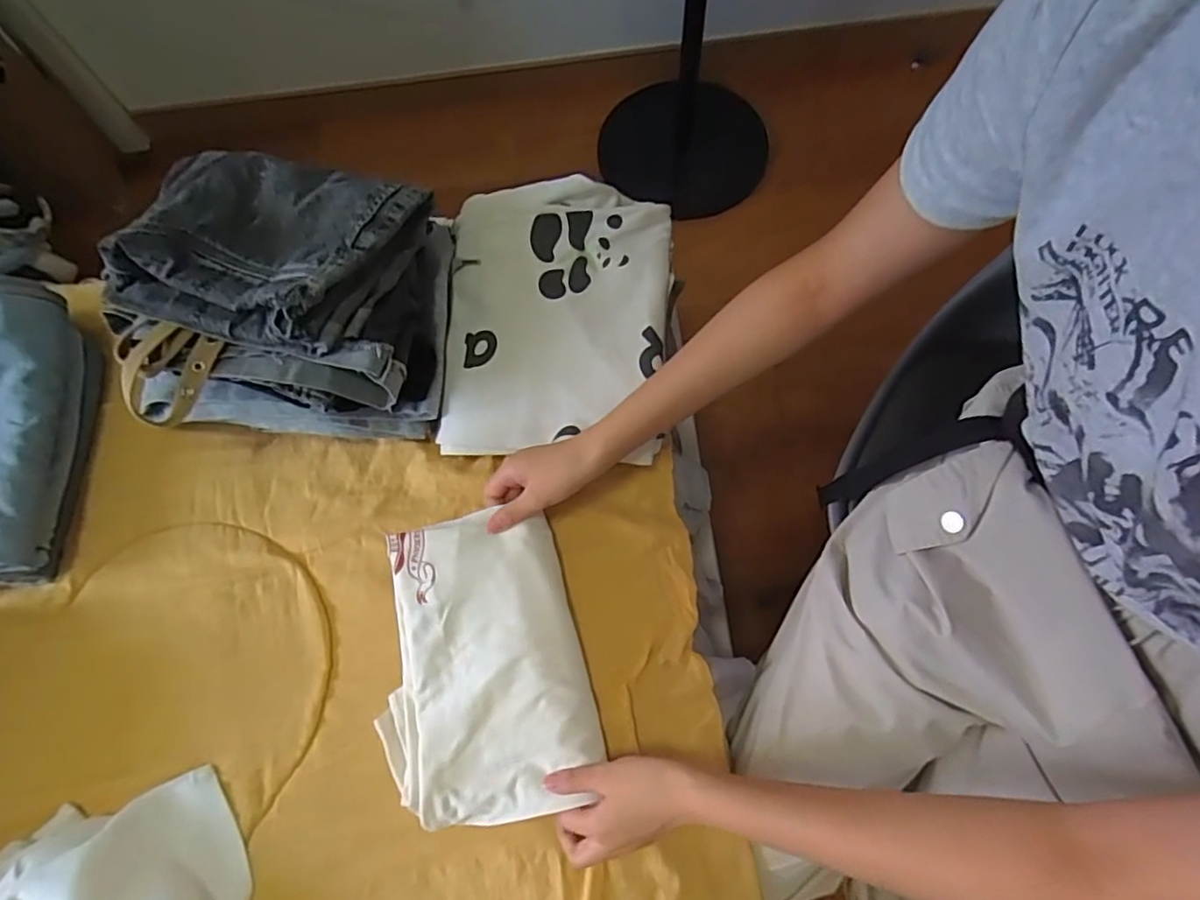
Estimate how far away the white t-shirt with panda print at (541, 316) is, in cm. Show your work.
Endpoints: (554, 179), (554, 441)
True span ≈ 25.0 cm
Span in pixels = 441 - 179 = 262 px
Focal length ≈ 620 px
Depth = focal length · true span / span in pixels = 620 · 25.0 / 262 = 59.2 cm
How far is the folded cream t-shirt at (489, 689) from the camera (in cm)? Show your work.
Endpoints: (489, 508), (489, 827)
True span ≈ 26.9 cm
Span in pixels = 827 - 508 = 319 px
Depth = focal length · true span / span in pixels = 620 · 26.9 / 319 = 52.3 cm
